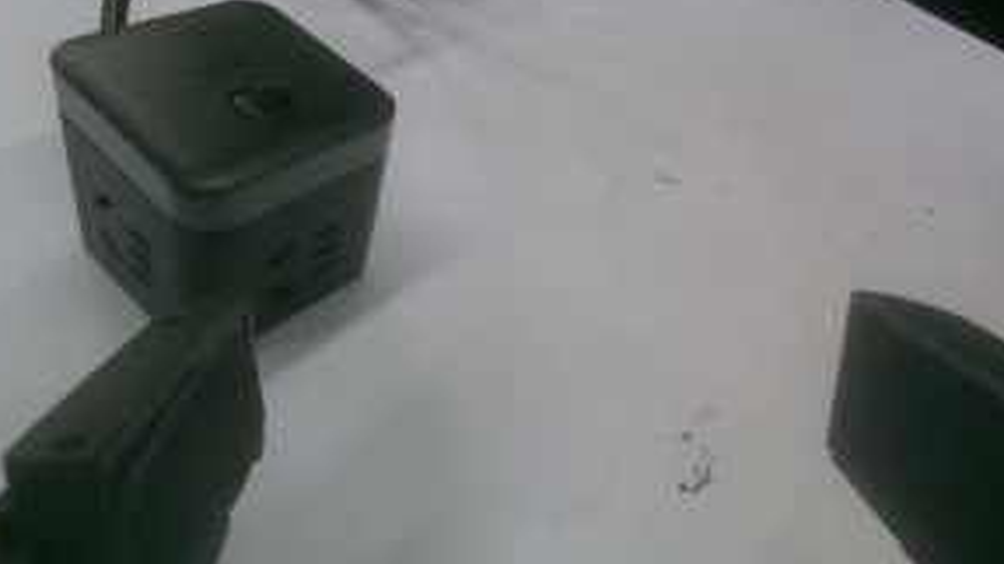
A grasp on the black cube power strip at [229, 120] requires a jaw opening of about 8 centimetres.
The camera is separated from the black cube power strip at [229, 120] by 16 centimetres.
